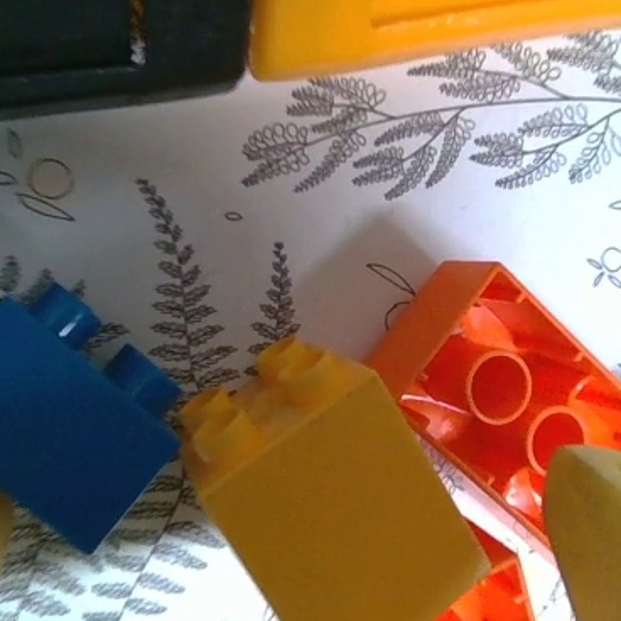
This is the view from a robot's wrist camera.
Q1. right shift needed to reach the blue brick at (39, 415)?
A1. no

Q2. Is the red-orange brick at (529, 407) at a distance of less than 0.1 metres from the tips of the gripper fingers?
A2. yes

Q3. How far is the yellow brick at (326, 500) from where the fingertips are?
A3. approx. 0.8 centimetres

